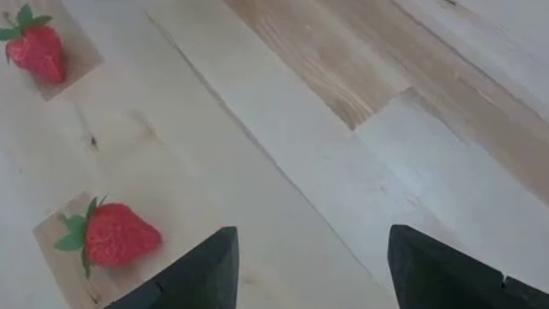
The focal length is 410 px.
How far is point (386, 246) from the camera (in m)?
0.202
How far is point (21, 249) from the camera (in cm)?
23.0
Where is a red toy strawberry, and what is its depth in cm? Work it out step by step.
Location: (33, 49)
Edges: (12, 61), (57, 32)
Apparent size = √((57 − 12)² + (61 − 32)²) = 54 px
Actual size ≈ 3.2 cm
Distance = focal length × actual size / apparent size = 410 × 3.2 / 54 = 24.3 cm
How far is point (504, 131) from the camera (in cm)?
21.4
